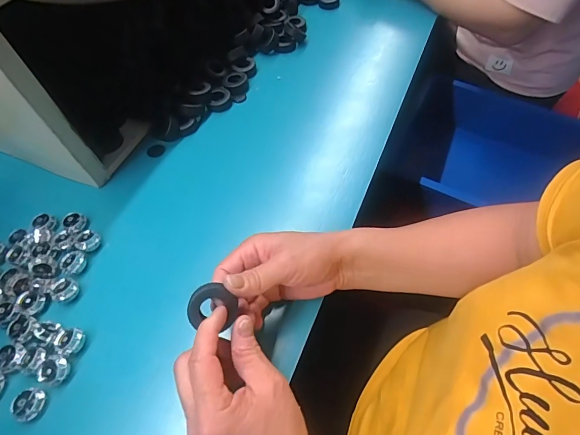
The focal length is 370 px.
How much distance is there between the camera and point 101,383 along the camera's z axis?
350 millimetres

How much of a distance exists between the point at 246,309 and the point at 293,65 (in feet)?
1.330

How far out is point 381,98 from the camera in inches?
20.27

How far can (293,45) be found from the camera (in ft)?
1.969

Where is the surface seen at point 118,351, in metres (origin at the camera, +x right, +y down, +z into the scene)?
(-0.162, 0.126, 0.366)

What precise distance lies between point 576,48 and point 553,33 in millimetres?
73

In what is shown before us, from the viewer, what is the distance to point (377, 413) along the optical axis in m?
0.428

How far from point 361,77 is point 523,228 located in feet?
1.014

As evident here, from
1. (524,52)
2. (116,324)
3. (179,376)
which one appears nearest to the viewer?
(179,376)

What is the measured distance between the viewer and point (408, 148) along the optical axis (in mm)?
844

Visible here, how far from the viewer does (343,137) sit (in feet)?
1.581

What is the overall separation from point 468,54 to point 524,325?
0.727 meters

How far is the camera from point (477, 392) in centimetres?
23.6

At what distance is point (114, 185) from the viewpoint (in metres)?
0.474

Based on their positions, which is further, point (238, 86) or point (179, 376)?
point (238, 86)

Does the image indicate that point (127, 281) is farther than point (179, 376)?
Yes

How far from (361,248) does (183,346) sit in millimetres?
193

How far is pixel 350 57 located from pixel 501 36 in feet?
0.843

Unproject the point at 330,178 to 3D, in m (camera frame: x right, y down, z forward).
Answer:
(0.050, -0.049, 0.449)

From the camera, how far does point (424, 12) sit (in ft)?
2.103

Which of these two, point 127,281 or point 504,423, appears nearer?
point 504,423

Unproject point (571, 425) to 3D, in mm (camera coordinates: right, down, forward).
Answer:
(135, 99, 183)

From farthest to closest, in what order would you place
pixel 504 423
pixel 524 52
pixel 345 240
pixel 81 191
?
1. pixel 524 52
2. pixel 81 191
3. pixel 345 240
4. pixel 504 423
